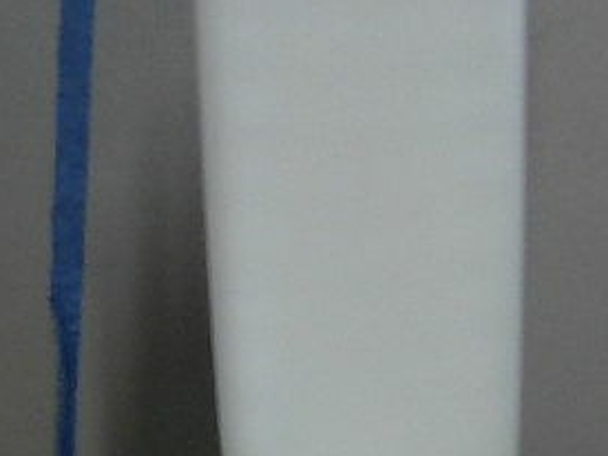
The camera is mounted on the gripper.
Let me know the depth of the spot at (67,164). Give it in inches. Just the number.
11.7
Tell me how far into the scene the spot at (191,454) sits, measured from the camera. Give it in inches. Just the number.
11.9
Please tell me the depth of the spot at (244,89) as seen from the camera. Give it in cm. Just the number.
12.0
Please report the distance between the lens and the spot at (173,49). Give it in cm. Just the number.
29.9
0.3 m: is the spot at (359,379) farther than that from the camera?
no
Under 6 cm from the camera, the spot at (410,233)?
no
